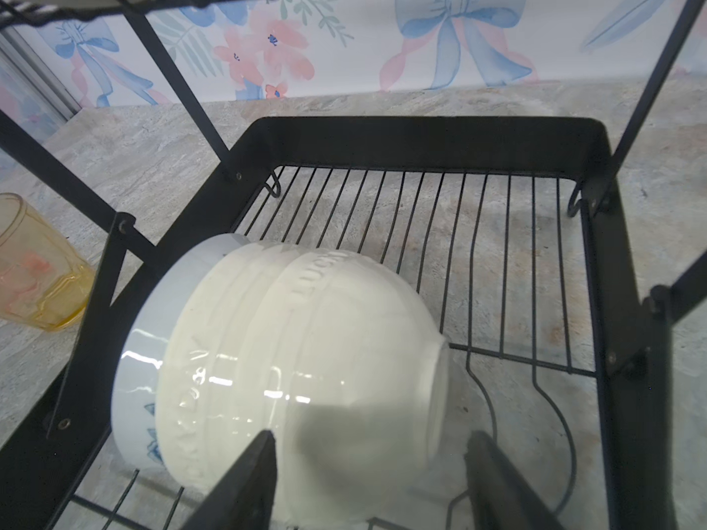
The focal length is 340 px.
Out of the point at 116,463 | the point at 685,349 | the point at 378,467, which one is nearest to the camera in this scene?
the point at 378,467

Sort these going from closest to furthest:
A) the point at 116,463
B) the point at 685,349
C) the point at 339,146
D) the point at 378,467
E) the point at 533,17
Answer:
the point at 378,467, the point at 685,349, the point at 116,463, the point at 339,146, the point at 533,17

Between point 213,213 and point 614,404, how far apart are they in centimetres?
28.6

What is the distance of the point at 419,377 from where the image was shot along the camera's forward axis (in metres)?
0.119

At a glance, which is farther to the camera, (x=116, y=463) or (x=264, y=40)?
(x=264, y=40)

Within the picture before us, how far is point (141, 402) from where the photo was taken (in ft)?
0.421

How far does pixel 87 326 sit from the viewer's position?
199mm

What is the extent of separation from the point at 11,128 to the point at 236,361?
146 millimetres

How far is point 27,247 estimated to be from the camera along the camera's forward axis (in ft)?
0.882

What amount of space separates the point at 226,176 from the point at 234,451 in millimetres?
225

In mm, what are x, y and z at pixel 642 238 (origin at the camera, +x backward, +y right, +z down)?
(-235, 213, -19)

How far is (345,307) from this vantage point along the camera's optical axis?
12.5 cm

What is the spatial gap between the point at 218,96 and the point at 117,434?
52.3cm

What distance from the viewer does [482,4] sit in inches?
13.94

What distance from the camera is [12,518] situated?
7.06 inches

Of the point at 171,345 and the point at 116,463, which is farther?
the point at 116,463

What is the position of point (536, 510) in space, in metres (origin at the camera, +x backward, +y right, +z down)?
(-0.063, 0.035, 0.044)

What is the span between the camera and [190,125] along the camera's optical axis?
1.586 feet

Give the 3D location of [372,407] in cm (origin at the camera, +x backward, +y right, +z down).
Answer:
(-11.2, 0.6, 4.4)

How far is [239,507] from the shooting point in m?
0.071

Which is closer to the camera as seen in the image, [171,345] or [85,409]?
[171,345]

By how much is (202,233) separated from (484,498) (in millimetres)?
253

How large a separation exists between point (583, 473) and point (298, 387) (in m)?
0.165
